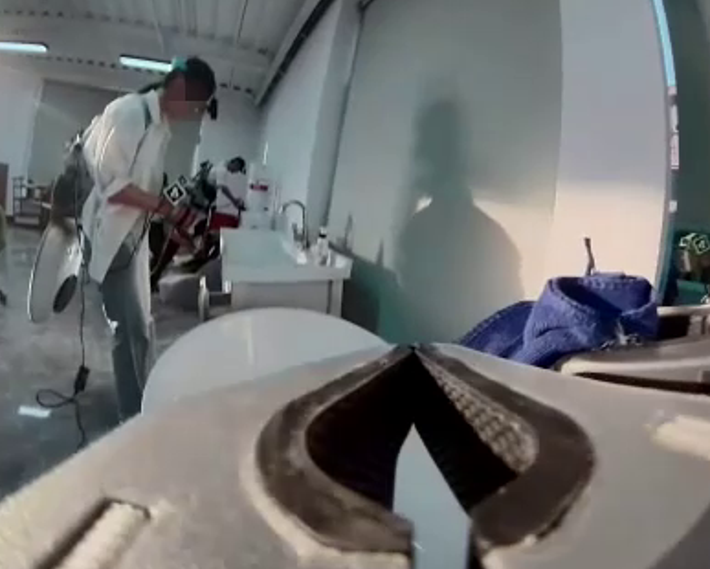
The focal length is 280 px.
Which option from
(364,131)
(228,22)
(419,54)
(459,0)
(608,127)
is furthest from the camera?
(228,22)

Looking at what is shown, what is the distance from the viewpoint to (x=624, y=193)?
0.288 metres

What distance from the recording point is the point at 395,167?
1.205 m

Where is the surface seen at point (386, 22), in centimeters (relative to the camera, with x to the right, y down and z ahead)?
(11.9, -159.2, 121.6)

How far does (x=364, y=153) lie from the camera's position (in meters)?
1.477

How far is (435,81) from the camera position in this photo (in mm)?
912

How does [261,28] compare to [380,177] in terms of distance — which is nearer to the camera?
[380,177]

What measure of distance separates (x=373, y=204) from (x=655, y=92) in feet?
4.132

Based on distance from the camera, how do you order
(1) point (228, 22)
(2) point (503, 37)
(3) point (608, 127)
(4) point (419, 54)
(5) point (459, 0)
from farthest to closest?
(1) point (228, 22)
(4) point (419, 54)
(5) point (459, 0)
(2) point (503, 37)
(3) point (608, 127)

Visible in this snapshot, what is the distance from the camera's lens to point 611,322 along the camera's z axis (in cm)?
10.1

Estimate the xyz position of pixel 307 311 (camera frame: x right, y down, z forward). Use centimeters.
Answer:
(-19.4, 11.0, 117.0)

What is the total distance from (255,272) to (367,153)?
874 millimetres

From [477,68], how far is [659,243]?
0.855 meters

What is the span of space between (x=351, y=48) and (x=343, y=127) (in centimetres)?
65.4

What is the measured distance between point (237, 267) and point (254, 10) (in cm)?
266.8

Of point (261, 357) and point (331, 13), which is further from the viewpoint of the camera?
point (331, 13)

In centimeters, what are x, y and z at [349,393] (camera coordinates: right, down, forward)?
(-0.2, 3.1, 8.1)

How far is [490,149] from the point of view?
2.390 ft

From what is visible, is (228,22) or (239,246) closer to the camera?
(239,246)

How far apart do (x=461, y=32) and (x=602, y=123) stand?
86.7 cm

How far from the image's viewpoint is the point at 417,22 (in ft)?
3.168

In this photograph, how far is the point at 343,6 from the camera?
56.37 inches

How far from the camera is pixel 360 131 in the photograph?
4.948 ft
